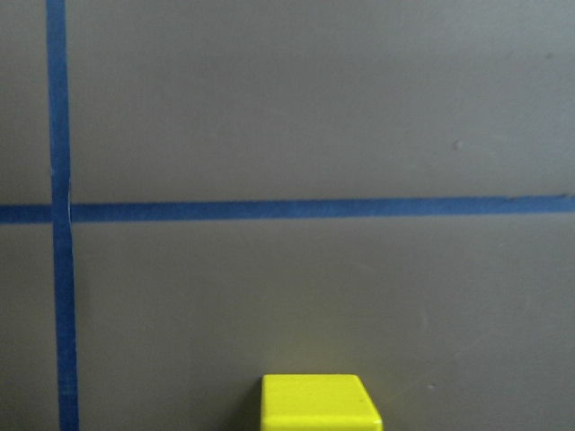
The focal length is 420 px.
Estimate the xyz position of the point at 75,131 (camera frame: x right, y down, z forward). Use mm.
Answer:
(-99, -40, 194)

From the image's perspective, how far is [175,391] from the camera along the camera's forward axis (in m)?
0.199

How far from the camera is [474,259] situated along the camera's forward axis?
20.5 centimetres

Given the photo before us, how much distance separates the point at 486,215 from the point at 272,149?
0.359ft

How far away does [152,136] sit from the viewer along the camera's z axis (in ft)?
0.643

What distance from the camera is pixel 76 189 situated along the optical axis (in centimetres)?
19.5

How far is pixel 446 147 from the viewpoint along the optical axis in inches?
7.99

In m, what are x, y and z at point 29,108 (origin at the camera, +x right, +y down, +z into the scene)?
(-0.120, -0.051, 0.193)

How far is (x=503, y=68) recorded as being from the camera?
0.666 feet

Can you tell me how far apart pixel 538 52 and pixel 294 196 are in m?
0.139

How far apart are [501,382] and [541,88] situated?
0.480 feet

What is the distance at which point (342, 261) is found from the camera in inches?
7.95

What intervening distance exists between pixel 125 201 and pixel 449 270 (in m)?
0.159

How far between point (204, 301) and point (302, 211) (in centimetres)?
6.3

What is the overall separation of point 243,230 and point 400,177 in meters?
0.080

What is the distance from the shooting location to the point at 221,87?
197 millimetres

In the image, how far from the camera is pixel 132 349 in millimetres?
198

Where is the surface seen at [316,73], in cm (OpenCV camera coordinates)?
(1.4, -6.9, 19.9)
